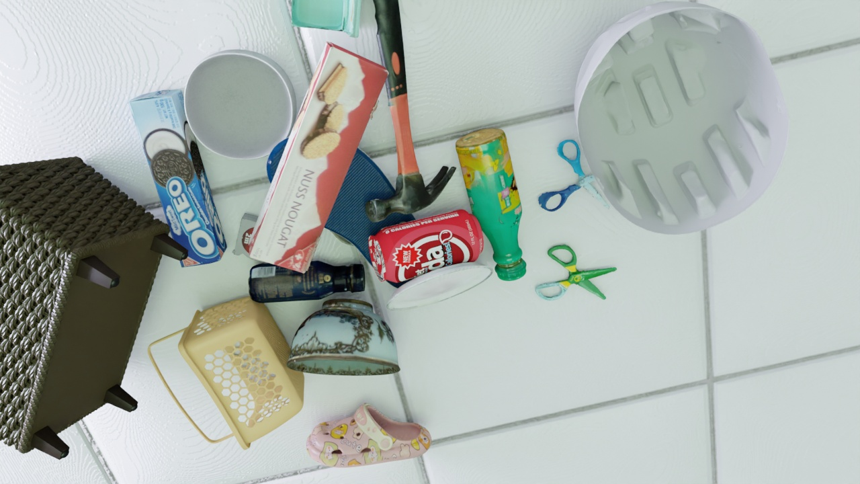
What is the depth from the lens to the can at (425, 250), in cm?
82.2
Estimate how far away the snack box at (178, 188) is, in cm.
80.6
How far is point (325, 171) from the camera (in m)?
0.71
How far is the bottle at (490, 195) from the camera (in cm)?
84.4
